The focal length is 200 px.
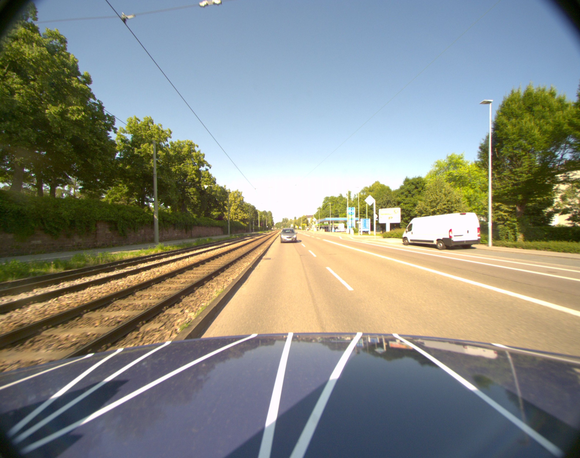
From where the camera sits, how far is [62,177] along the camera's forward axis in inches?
811

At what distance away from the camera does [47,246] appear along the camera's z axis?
1163cm

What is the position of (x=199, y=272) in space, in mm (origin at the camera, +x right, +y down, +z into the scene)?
(-3686, 1666, 8189)

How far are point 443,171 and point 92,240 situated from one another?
5628cm

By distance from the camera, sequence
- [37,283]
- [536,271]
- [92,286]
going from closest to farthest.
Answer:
[92,286] < [37,283] < [536,271]

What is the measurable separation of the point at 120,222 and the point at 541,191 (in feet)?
96.6

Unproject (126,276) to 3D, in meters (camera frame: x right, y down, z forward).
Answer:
(-5.63, 1.54, 6.95)

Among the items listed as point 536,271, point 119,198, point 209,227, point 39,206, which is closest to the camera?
point 536,271

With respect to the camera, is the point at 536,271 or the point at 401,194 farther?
the point at 401,194

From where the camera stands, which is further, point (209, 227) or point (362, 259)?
point (209, 227)

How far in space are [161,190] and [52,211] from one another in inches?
550

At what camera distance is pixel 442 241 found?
14282 millimetres

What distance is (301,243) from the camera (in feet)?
70.0

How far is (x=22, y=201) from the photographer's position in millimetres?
10378

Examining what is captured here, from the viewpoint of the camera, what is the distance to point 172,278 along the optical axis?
701 centimetres

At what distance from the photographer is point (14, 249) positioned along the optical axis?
33.7 ft

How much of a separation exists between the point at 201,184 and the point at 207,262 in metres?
28.8

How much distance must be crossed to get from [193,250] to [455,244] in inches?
719

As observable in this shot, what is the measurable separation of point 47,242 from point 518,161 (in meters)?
30.7

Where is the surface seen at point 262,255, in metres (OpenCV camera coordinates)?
(-1.69, 1.45, 12.08)

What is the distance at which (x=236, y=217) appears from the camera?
7372 cm

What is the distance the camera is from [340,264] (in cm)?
907

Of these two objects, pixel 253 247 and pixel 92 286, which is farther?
pixel 253 247
